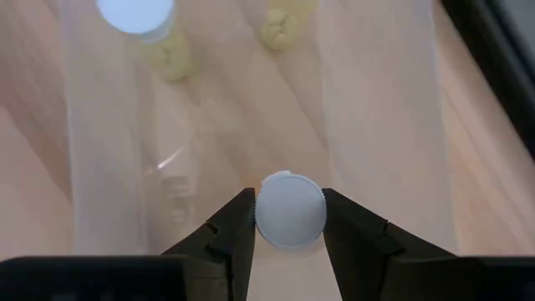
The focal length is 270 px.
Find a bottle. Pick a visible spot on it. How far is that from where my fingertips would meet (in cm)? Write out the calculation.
Where the fingertips would meet: at (293, 198), depth ≈ 10.9 cm
Bottle: at (285, 26), depth ≈ 16.4 cm
Ahead = object depth − fingertip depth = 16.4 − 10.9 = 5.5 cm
Right of the fingertips ≈ 0.0 cm
Down from the fingertips ≈ -9.5 cm
Straight-line distance = √(ahead² + right² + down²) = √(5.5² + 0.0² + (-9.5)²) = 11.0 cm
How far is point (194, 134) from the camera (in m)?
0.166
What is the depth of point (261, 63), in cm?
17.4
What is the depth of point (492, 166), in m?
0.200
